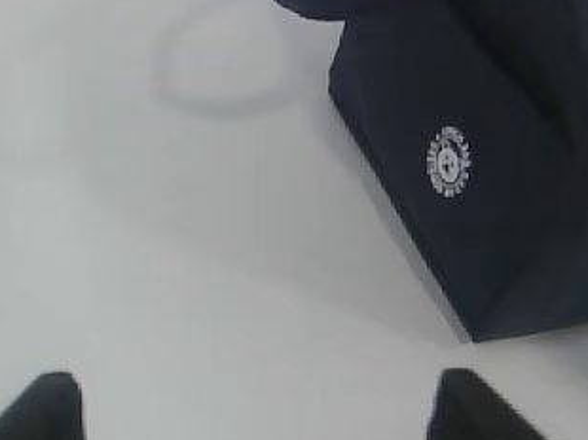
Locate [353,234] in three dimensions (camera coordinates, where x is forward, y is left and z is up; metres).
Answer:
(0.536, -0.034, -0.008)

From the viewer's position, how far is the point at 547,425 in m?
0.456

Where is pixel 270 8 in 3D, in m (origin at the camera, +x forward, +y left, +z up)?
(0.693, 0.018, 0.158)

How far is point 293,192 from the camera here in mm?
557

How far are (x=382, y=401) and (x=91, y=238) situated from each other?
0.186 metres

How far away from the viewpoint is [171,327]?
483mm

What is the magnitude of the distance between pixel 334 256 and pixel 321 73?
0.551 feet

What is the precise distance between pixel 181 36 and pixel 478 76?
0.926 feet

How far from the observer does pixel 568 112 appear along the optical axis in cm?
39.6

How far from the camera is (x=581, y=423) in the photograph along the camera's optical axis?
45.8 cm

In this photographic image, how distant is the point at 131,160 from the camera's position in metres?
0.570

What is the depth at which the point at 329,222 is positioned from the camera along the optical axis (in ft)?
1.774

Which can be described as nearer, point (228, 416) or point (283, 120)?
point (228, 416)

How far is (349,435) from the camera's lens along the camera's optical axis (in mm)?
445

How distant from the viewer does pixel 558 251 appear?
0.437 metres

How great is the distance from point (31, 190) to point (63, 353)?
12.3 cm

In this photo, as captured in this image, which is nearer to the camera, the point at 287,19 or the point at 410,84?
the point at 410,84

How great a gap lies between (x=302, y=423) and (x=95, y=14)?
0.370 meters

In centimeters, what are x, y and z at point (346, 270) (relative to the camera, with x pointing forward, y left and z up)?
(51.6, -2.8, -2.8)
